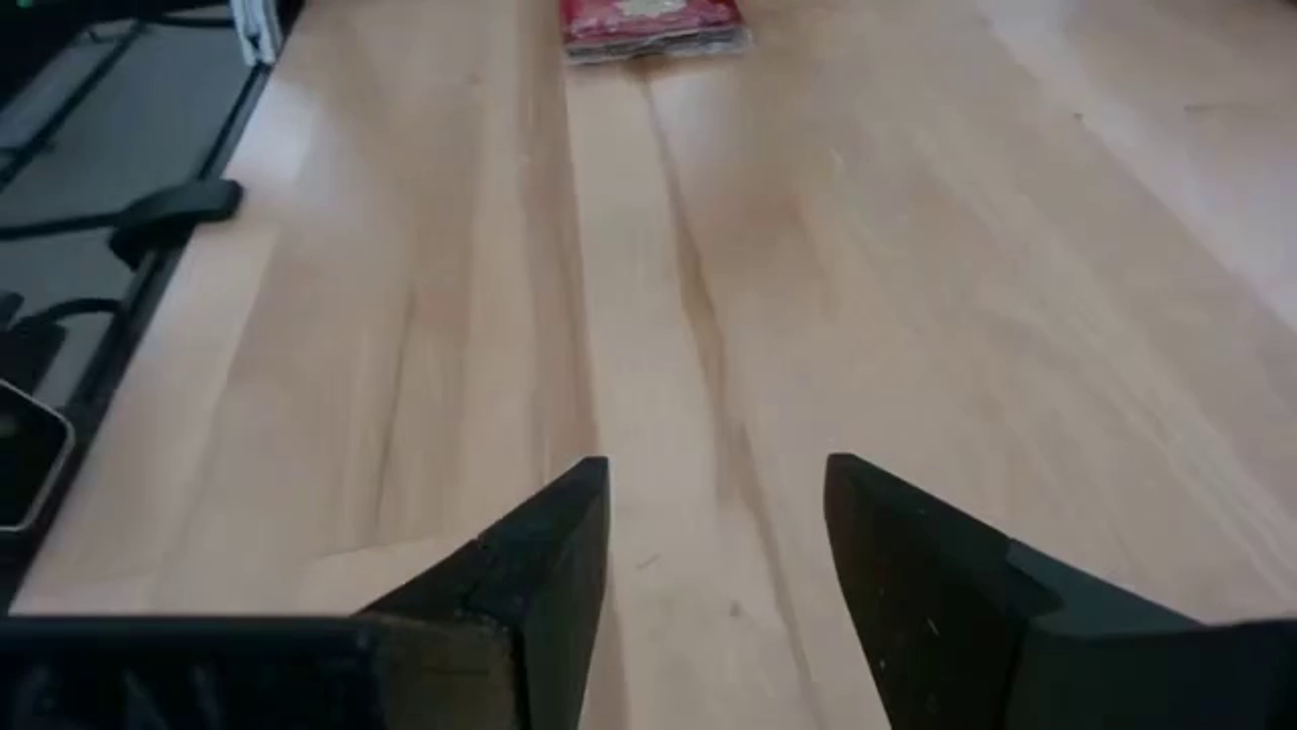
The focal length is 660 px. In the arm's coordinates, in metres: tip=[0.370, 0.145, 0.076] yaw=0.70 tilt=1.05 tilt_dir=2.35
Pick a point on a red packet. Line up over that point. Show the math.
Red packet: at (600, 37)
Spot straight below the gripper: (740, 637)
Gap right in the picture: about -0.050 m
Gap up in the picture: about 0.319 m
Picture right, in the arm's axes = (cos(yaw), sin(yaw)) = (cos(0.70), sin(0.70)) = (0.765, 0.644)
Picture up, in the arm's axes = (-sin(yaw), cos(yaw)) = (-0.644, 0.765)
Move = gap right * picture right + gap up * picture up = -0.050 * (0.765, 0.644) + 0.319 * (-0.644, 0.765) = (-0.244, 0.212) m
Goal = tip + move = (0.370, 0.145) + (-0.244, 0.212) = (0.126, 0.357) m
Distance to move = sqrt((-0.244)^2 + 0.212^2) = 0.323 m
Lined up already (within 0.02 m)? 0.323 >= 0.02, so no
